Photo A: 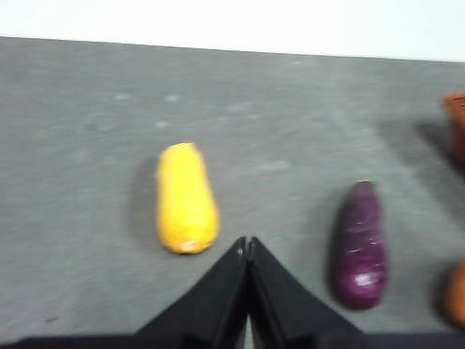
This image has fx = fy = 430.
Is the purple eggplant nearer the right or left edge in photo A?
right
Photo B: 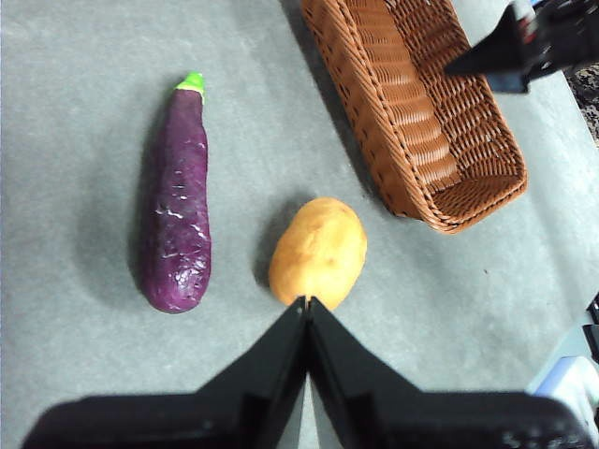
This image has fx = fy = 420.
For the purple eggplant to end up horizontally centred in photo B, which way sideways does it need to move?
right
